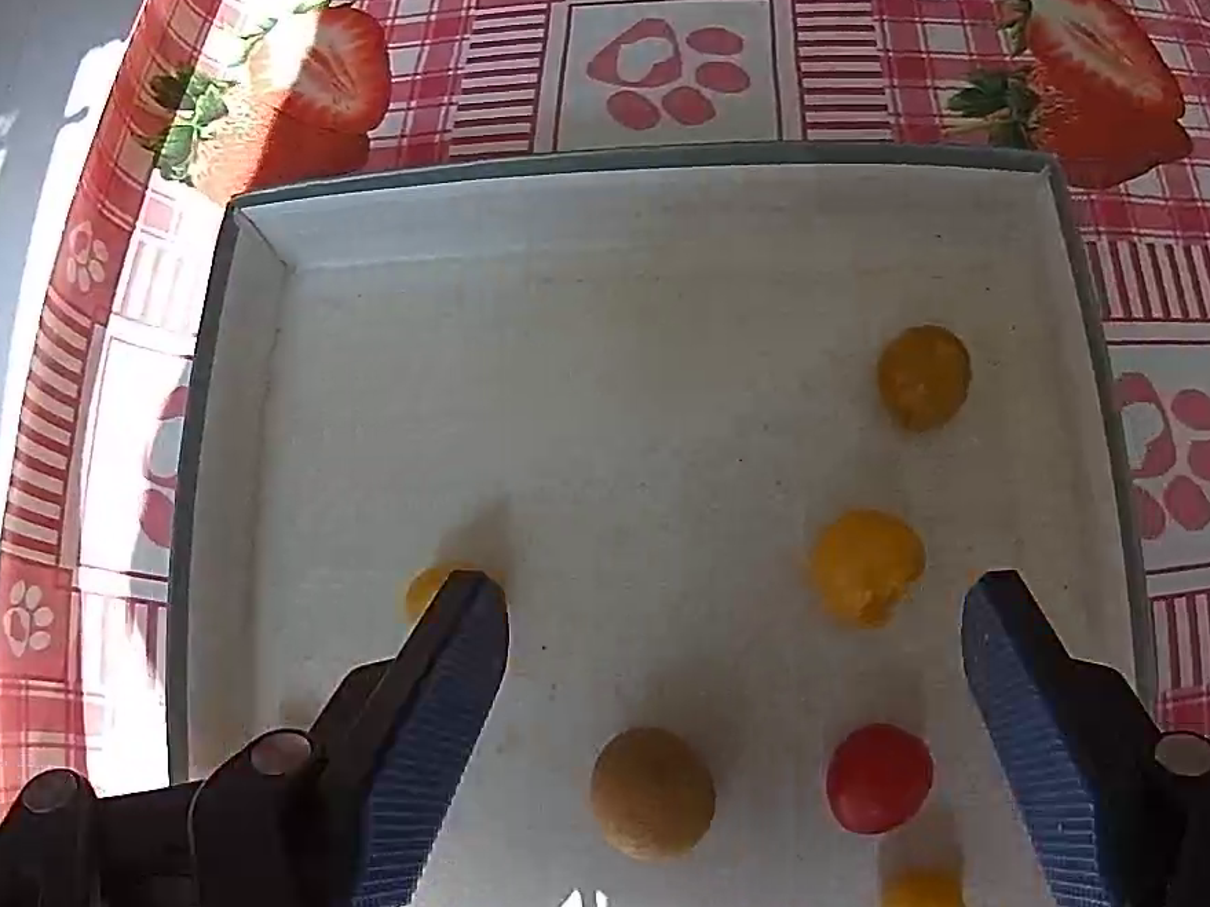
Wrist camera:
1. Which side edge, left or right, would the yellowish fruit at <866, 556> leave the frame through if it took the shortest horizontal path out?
Right.
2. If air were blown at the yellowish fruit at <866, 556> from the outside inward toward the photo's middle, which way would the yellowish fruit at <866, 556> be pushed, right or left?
Left.
